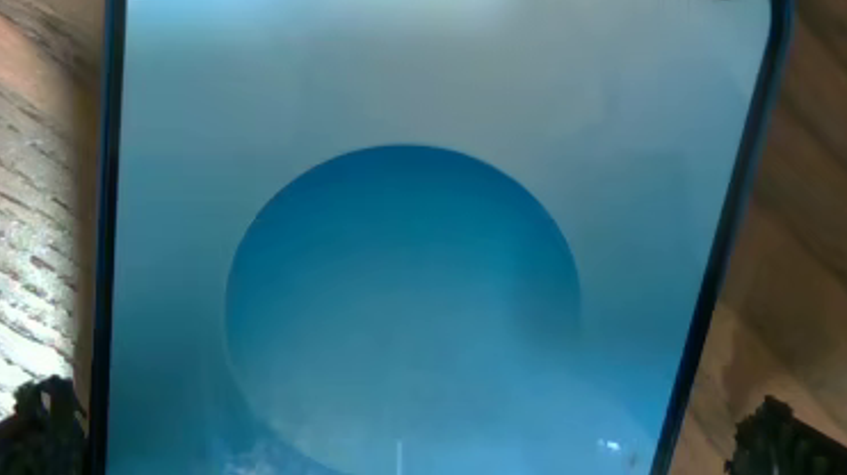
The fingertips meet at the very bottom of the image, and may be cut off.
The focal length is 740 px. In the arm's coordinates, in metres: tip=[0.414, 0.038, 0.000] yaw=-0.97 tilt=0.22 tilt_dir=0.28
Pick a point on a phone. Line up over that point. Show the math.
Phone: at (439, 81)
Where the gripper would land: (398, 437)
Error right in the image ≈ 0.004 m
Error up in the image ≈ 0.047 m
Image right, in the arm's axes = (cos(yaw), sin(yaw)) = (cos(-0.97), sin(-0.97)) = (0.565, -0.825)
Image up, in the arm's axes = (-sin(yaw), cos(yaw)) = (0.825, 0.565)
Move = error right · image right + error up · image up = 0.004 · (0.565, -0.825) + 0.047 · (0.825, 0.565) = (0.041, 0.023) m
Goal = tip + move = (0.414, 0.038) + (0.041, 0.023) = (0.455, 0.061) m
Distance to move = √(0.041² + 0.023²) = 0.047 m
Lined up to begin with (within 0.02 m)? 0.047 ≥ 0.02, so no
